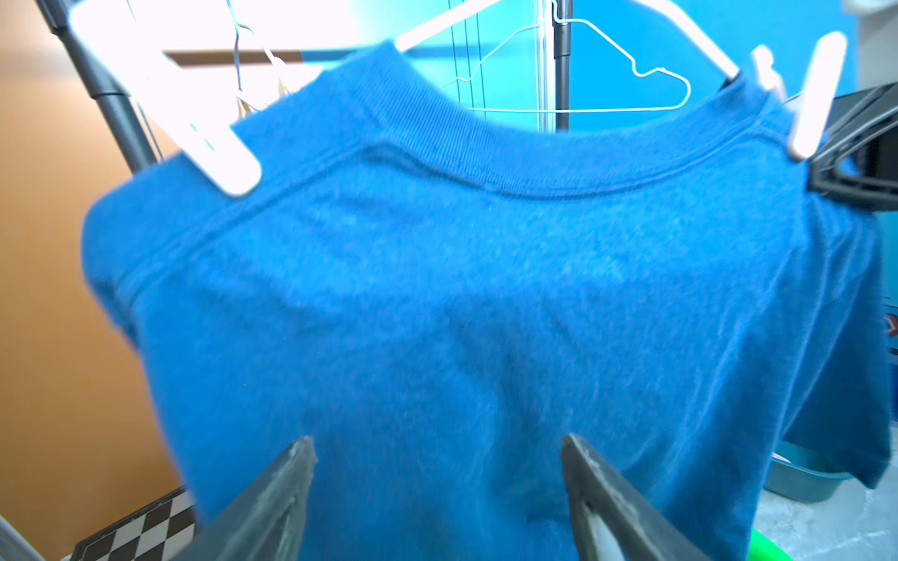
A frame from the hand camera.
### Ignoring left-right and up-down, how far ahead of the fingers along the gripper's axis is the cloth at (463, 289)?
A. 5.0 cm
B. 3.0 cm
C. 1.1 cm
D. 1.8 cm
A.

